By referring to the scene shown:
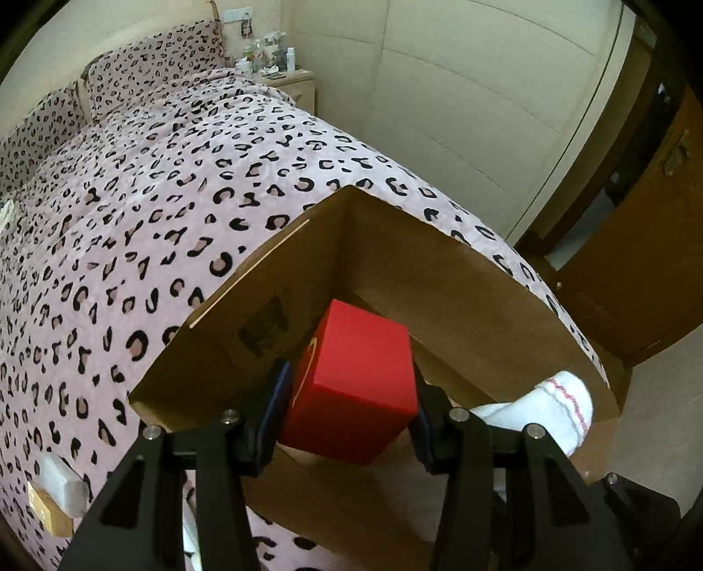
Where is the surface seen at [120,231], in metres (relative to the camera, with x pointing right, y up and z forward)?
(-0.370, 0.103, 0.325)

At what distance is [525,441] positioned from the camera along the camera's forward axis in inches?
2.31

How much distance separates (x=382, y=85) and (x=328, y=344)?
1205 millimetres

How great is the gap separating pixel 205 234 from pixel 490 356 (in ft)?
1.15

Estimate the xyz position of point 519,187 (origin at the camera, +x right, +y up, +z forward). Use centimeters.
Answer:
(56.9, 34.7, 69.6)

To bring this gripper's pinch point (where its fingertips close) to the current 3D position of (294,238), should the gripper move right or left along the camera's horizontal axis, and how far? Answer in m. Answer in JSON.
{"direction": "left", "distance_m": 0.022}

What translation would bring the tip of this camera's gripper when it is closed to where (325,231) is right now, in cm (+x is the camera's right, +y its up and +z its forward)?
(-0.9, 6.7, 0.4)

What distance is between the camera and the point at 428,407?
8.2cm

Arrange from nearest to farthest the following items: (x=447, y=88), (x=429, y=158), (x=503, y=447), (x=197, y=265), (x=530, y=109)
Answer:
(x=503, y=447) → (x=197, y=265) → (x=530, y=109) → (x=447, y=88) → (x=429, y=158)

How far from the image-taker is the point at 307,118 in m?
0.54

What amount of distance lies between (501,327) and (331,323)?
0.11 m

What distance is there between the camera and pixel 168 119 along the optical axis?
53.5cm

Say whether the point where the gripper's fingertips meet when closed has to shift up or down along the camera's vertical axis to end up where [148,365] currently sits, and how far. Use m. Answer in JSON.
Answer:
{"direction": "down", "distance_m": 0.043}

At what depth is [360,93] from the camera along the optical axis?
1.00 metres

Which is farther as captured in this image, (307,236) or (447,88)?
(447,88)

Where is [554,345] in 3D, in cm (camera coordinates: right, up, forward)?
(12.3, -3.0, 12.1)

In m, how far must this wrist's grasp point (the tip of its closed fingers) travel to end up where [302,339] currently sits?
0.07

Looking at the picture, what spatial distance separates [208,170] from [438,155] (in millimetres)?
848

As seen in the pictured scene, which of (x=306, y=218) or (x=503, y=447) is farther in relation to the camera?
(x=306, y=218)

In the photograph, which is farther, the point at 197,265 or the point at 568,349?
the point at 197,265

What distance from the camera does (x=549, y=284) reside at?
870 millimetres

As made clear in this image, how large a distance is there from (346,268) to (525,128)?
2.644 feet

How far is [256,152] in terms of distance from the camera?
1.418 feet

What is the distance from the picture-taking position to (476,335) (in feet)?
0.52

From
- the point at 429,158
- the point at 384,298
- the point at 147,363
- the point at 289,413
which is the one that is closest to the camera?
the point at 289,413

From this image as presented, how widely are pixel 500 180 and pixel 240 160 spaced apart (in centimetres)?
79.6

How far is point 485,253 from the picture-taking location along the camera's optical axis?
33.3 cm
